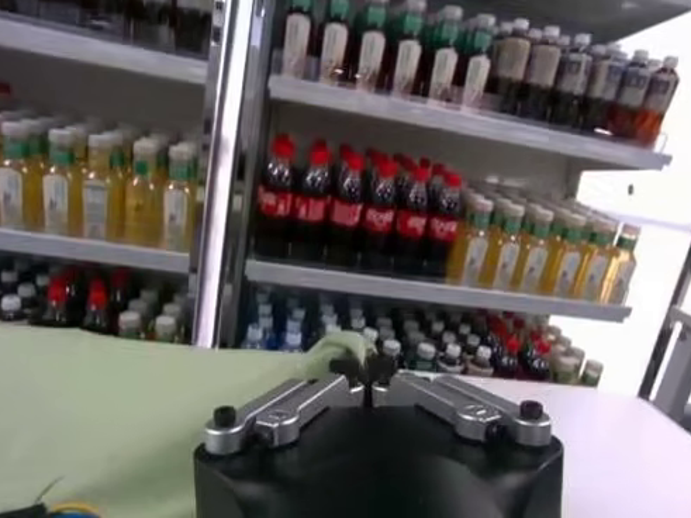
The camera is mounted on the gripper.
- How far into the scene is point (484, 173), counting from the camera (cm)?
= 131.8
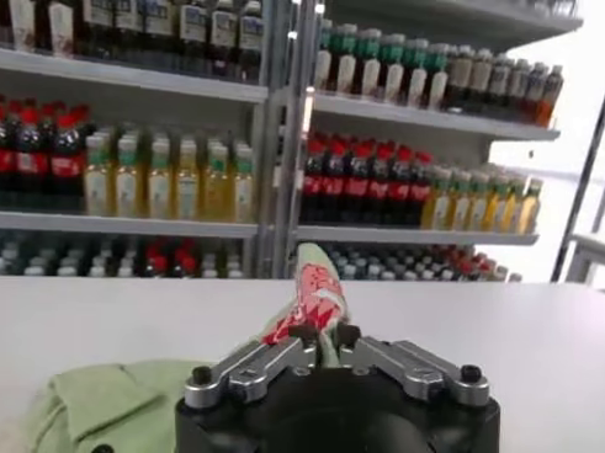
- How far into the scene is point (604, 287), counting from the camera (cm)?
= 253.7
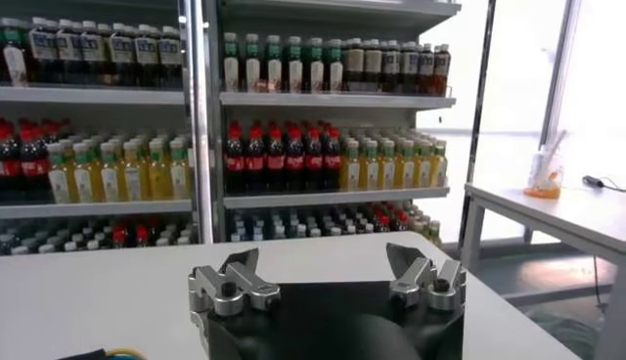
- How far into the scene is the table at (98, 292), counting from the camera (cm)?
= 46.1
